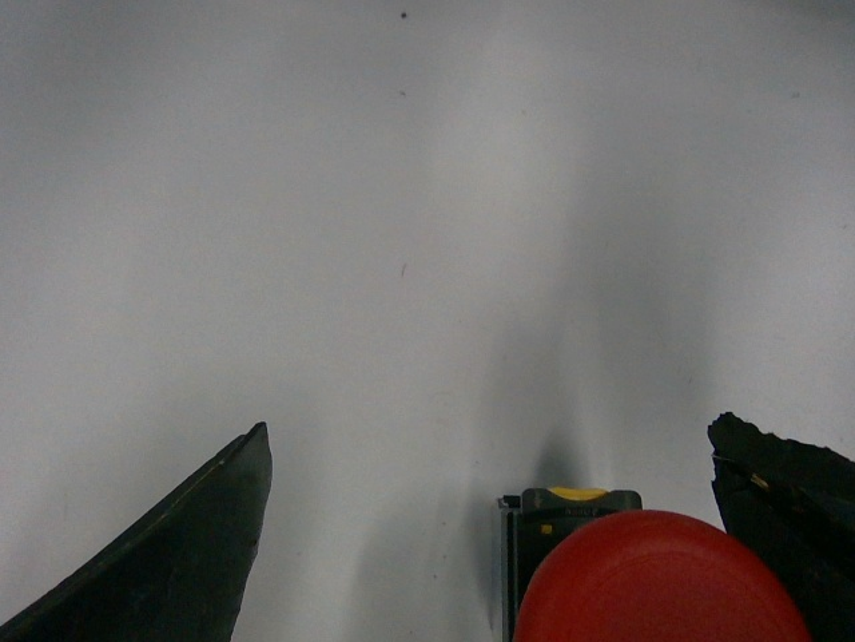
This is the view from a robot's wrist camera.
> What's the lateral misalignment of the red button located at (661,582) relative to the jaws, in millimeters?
right by 18
